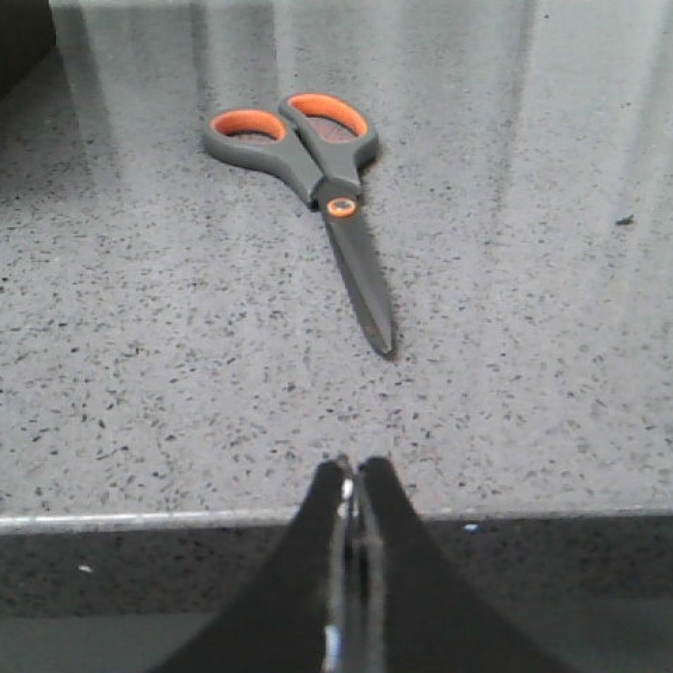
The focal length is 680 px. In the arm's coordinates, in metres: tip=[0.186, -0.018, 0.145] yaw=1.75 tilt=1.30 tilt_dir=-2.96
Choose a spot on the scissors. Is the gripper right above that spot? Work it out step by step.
Scissors: pixel (327, 188)
Where the gripper would land: (361, 631)
Error right in the image ~ -0.010 m
Error up in the image ~ 0.183 m
Image right, in the arm's axes = (cos(yaw), sin(yaw)) = (cos(1.75), sin(1.75)) = (-0.178, 0.984)
Image up, in the arm's axes = (-sin(yaw), cos(yaw)) = (-0.984, -0.178)
Move = error right * image right + error up * image up = -0.010 * (-0.178, 0.984) + 0.183 * (-0.984, -0.178) = (-0.178, -0.042) m
New position = tip + move = (0.186, -0.018) + (-0.178, -0.042) = (0.008, -0.060) m
Distance to move = sqrt((-0.178)**2 + (-0.042)**2) = 0.183 m
Lined up (within 0.02 m)? 0.183 >= 0.02, so no
